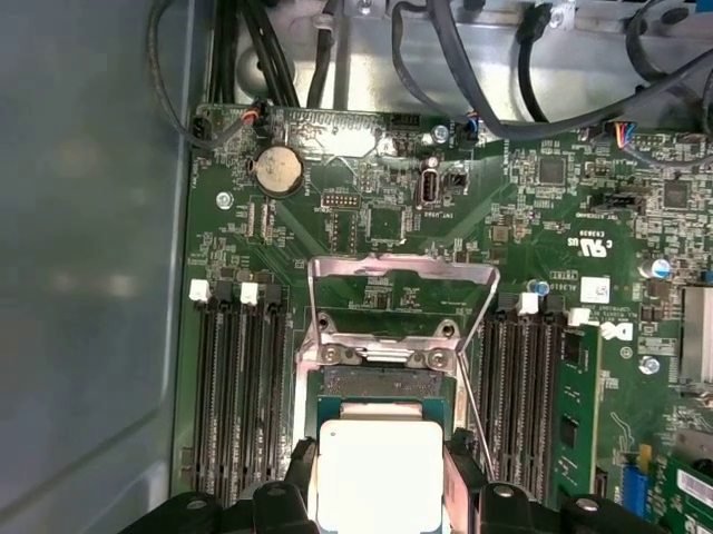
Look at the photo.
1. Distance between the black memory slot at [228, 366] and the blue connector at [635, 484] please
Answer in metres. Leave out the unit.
0.185
